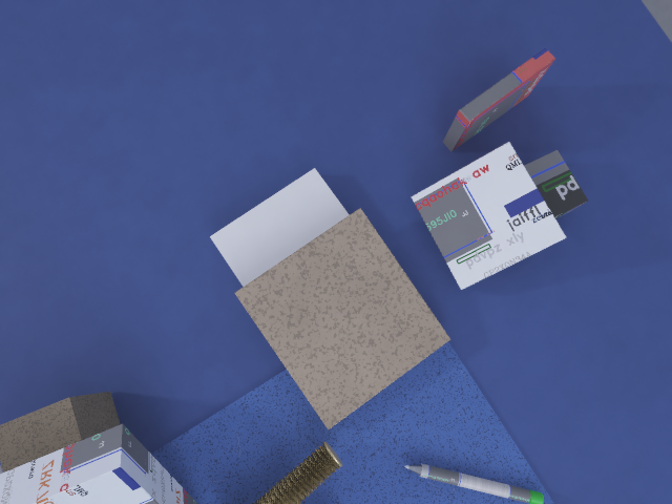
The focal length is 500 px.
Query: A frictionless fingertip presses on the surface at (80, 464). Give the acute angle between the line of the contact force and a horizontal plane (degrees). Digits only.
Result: 50
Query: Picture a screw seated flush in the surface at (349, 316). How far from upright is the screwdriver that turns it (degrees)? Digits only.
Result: 10
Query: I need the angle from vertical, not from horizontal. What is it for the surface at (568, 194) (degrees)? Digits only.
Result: 90
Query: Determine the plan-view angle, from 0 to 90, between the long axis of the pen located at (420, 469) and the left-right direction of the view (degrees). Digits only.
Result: 13
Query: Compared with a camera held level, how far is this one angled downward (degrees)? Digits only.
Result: 78
